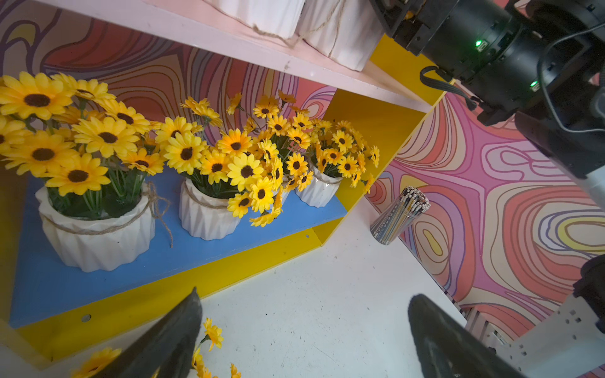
In order to align with the blue board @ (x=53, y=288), should the arm translate left or right? Reply in plain English.
Relative to the gripper, the blue board is on the left.
Looking at the image, is the sunflower pot @ (x=209, y=222) situated on the gripper's left or right? Reply in plain English.
Relative to the end effector, the sunflower pot @ (x=209, y=222) falls on the left.
How far past the fingertips, in the pointing direction, is the blue board? Reply in plain English.
Counting only the direction the gripper points, the blue board is ahead of the jaw tips by 8.3 cm.
